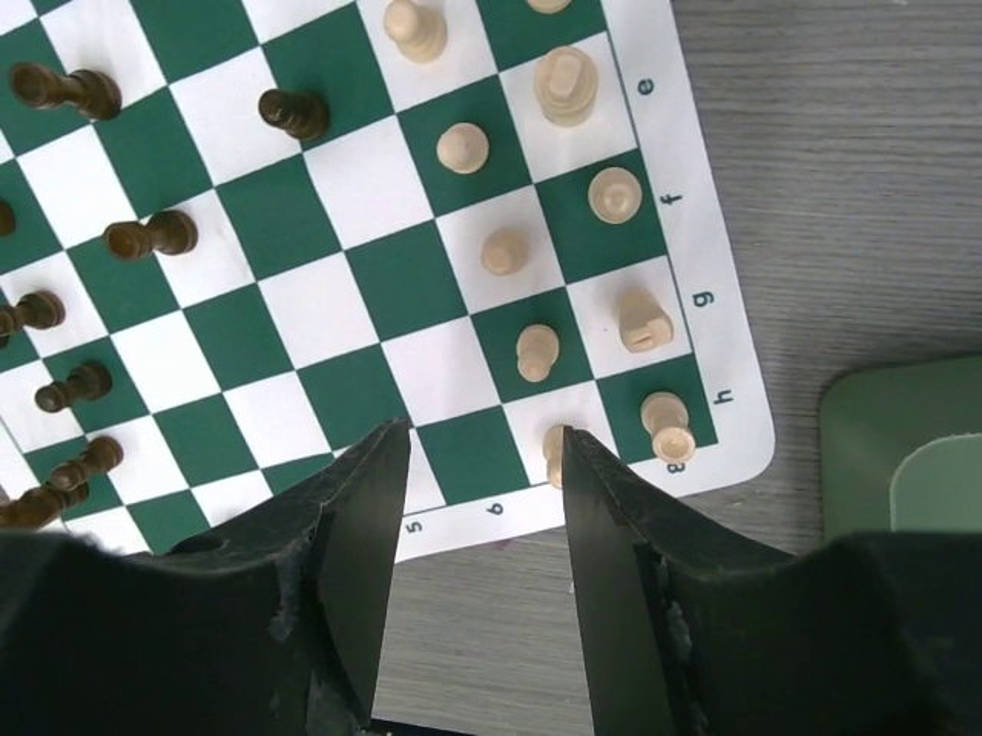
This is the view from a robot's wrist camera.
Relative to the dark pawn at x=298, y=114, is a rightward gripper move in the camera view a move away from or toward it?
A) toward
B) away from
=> B) away from
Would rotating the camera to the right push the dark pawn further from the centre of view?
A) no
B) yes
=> B) yes
